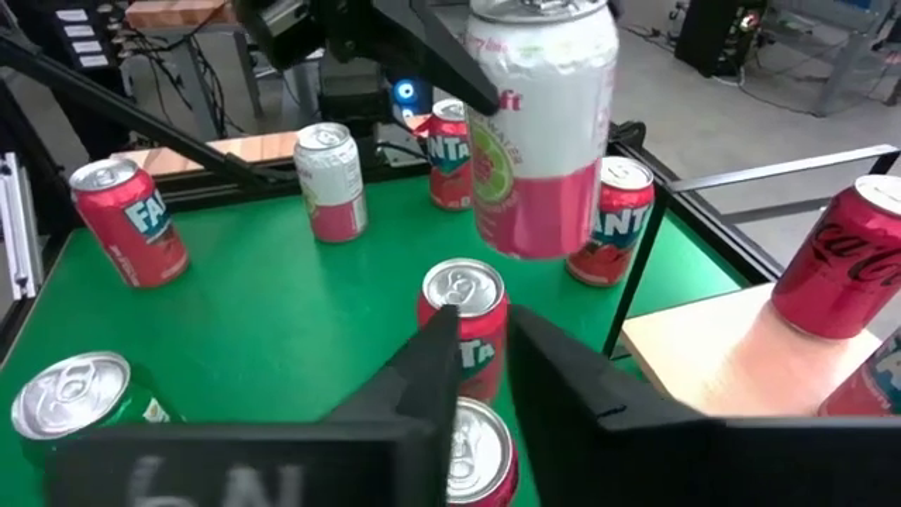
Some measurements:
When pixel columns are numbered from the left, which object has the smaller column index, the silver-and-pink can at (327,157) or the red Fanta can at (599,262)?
the silver-and-pink can

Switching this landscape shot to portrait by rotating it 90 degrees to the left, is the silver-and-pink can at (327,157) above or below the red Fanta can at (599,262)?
below

